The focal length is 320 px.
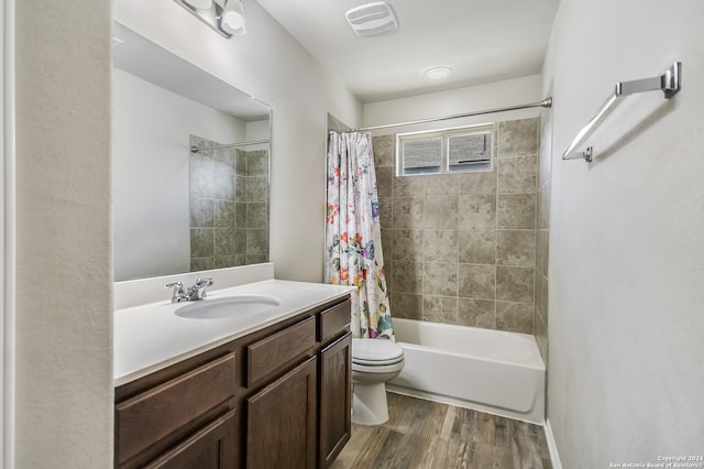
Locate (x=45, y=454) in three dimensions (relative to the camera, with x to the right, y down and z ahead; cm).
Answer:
(-48, 35, 51)

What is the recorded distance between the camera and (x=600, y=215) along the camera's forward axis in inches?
39.0

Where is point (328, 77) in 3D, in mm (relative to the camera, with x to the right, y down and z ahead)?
(-188, -1243, 2576)

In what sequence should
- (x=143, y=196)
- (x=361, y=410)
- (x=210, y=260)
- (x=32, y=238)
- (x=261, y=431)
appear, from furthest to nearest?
(x=361, y=410), (x=210, y=260), (x=143, y=196), (x=261, y=431), (x=32, y=238)

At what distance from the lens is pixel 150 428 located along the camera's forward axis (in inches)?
28.6

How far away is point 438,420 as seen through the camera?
2.04 meters

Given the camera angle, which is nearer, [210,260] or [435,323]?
[210,260]

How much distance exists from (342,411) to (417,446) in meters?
0.53

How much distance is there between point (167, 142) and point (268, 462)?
51.4 inches

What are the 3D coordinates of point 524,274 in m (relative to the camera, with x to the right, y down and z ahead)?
(1.41, 0.33, 2.66)

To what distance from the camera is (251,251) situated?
182 cm

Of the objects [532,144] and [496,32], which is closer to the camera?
[496,32]

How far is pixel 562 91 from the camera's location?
1.65 meters

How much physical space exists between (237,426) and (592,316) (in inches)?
45.7

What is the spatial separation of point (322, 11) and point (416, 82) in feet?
3.73

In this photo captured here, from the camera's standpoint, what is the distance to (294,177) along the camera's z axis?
216 centimetres

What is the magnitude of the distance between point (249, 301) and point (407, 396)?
4.92 feet

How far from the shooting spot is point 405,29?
6.60 ft

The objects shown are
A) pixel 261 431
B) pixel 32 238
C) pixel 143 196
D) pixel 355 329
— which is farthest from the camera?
pixel 355 329

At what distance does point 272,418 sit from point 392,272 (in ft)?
7.05

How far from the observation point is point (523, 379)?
2045mm

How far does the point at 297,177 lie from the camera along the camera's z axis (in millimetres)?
2195

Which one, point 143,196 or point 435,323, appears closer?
point 143,196
